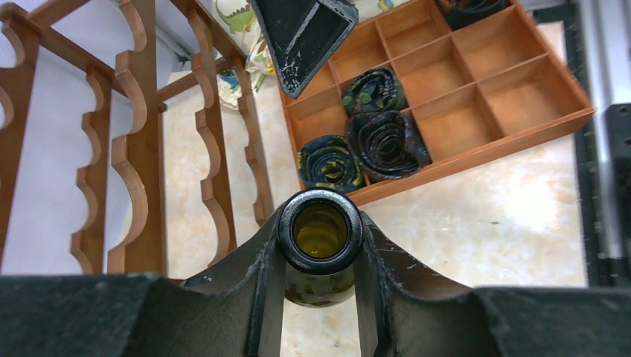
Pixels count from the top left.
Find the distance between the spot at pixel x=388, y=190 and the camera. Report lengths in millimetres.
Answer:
414 mm
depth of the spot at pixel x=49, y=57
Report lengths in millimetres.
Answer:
498 mm
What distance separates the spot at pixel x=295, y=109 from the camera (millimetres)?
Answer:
500 mm
